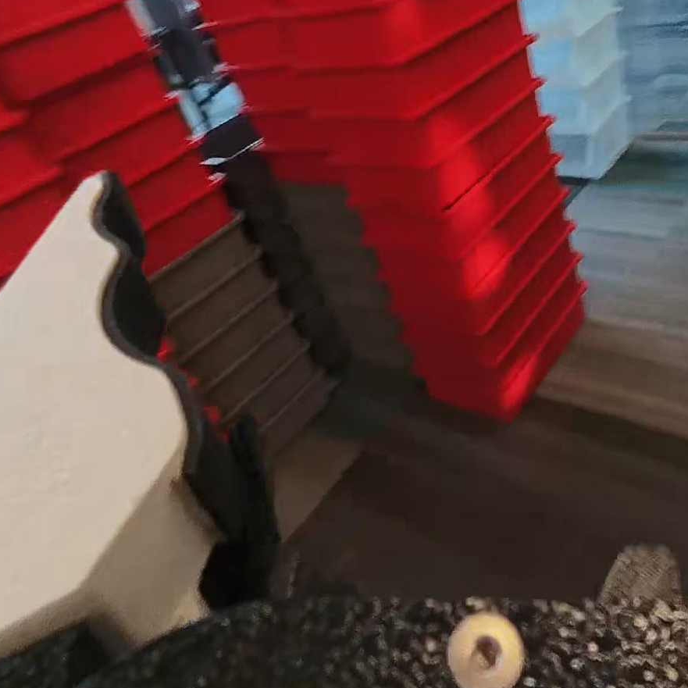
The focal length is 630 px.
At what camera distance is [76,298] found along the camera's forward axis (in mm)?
101

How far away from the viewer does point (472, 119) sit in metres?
1.079

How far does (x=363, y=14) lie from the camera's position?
92.4cm

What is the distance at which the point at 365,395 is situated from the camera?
168.9 centimetres

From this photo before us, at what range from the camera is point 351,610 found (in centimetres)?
6.0

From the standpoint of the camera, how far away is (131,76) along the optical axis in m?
1.161

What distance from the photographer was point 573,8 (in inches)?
67.75

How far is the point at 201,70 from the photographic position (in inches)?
62.12

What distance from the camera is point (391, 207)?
3.915 feet
